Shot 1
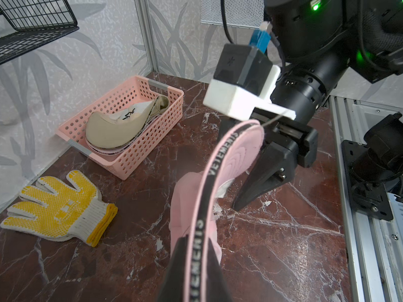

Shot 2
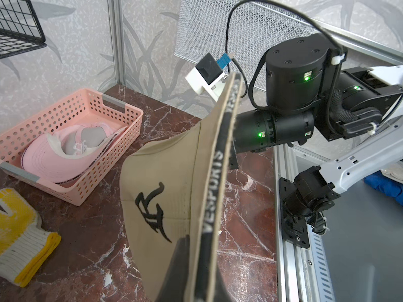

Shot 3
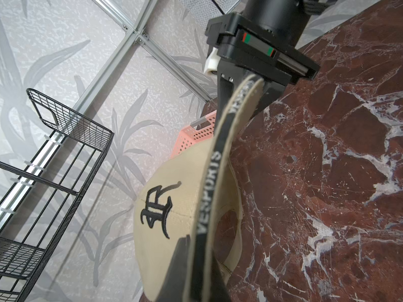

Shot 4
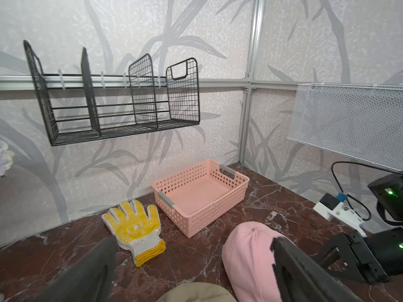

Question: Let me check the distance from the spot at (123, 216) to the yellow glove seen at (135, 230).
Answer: about 68 mm

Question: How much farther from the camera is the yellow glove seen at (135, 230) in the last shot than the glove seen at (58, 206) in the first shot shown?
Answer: 118 mm

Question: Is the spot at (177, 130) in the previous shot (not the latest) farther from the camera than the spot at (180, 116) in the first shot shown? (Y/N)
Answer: Y

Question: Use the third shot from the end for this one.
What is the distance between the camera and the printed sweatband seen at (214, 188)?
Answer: about 63 mm

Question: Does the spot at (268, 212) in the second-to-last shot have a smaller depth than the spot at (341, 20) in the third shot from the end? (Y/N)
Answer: Y

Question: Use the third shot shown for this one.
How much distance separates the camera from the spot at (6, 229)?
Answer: about 363 mm

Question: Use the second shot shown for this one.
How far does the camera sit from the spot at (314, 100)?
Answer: about 207 mm

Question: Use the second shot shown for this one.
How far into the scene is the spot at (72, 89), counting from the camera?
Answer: about 561 mm

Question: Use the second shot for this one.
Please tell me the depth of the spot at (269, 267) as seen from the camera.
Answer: about 402 mm

